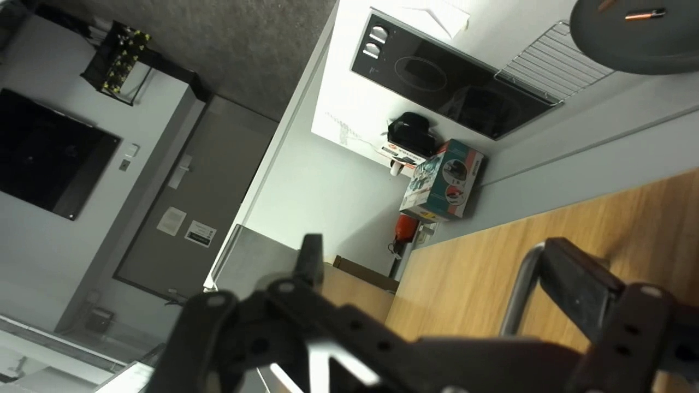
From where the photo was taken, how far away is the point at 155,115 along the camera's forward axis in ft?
14.493

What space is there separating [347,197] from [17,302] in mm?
3969

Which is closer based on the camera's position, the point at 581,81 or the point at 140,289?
the point at 581,81

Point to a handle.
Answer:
(523,290)

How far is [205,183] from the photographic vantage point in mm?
4491

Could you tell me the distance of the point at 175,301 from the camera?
4268 millimetres

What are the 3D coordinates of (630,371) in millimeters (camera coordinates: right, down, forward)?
(53, 33, 76)

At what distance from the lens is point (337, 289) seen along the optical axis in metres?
0.558

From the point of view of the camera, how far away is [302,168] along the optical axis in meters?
1.891

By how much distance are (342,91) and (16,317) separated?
14.382ft

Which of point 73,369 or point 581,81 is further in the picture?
point 73,369

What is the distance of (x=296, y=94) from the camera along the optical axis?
1.965 metres

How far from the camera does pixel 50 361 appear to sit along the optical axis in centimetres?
362.4

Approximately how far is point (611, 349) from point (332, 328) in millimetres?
59

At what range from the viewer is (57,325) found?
155.25 inches

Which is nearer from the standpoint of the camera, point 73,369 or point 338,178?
point 338,178

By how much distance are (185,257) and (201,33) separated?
2312 millimetres

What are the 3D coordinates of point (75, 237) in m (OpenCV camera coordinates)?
(-2.821, 0.418, 4.101)
